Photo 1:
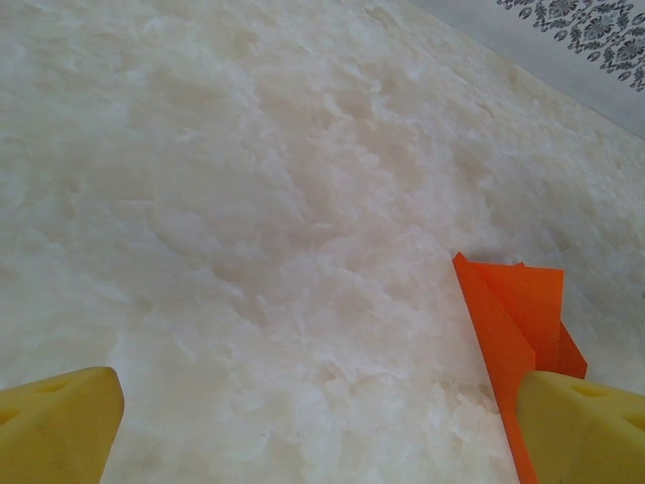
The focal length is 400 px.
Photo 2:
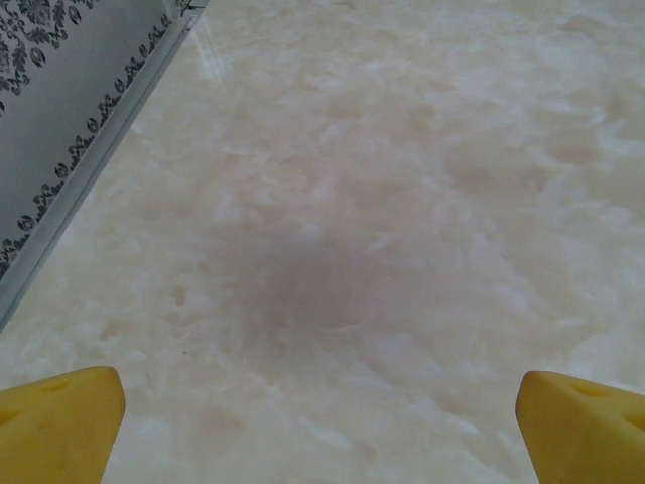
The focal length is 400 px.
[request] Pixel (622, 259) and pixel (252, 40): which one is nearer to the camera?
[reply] Pixel (622, 259).
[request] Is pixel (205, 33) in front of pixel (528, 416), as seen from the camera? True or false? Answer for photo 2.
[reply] False.
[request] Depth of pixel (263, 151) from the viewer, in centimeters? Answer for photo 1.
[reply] 30.5 cm.
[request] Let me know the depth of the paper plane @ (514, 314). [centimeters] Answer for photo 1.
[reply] 29.8 cm.
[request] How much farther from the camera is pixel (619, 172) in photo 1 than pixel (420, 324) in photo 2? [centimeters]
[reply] 28.0 cm.
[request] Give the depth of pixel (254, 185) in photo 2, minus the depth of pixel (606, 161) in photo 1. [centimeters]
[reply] -21.6 cm.
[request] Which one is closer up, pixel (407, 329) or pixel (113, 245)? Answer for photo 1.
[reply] Pixel (113, 245).
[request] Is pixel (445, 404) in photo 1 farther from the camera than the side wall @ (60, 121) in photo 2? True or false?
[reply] False.
